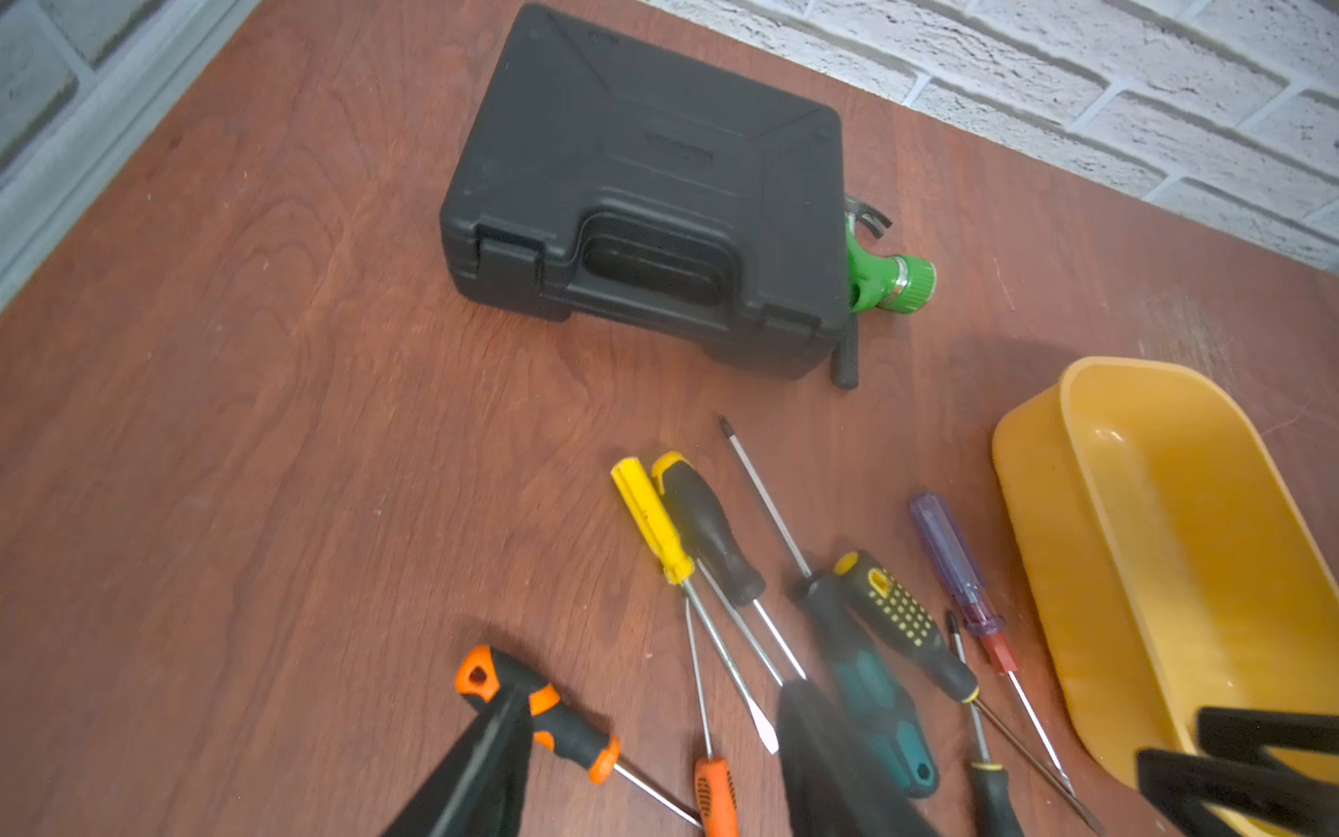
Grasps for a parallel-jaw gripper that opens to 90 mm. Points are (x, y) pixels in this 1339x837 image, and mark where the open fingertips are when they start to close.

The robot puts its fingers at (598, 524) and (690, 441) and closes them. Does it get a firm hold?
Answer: Yes

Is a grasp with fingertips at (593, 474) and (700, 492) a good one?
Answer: No

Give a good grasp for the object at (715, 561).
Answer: [[621, 570], [728, 481]]

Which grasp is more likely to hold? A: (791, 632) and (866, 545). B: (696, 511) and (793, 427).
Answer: A

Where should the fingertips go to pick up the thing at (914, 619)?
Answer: [[813, 693], [879, 553]]

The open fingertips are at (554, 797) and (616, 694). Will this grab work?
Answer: Yes

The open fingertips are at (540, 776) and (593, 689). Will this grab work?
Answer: Yes

